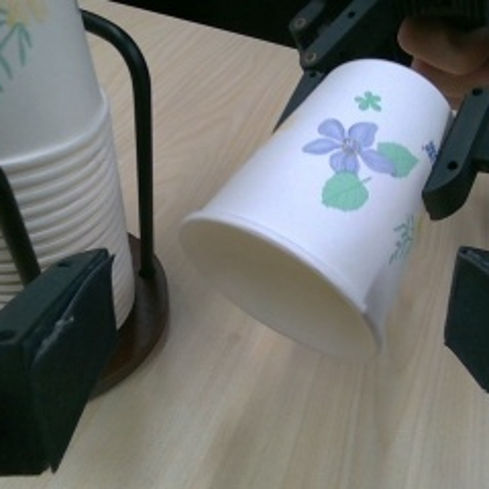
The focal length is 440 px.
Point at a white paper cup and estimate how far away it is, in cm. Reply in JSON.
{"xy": [300, 237], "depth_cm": 10.6}
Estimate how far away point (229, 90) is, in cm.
41.4
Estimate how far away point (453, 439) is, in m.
0.196
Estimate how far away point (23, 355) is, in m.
0.063
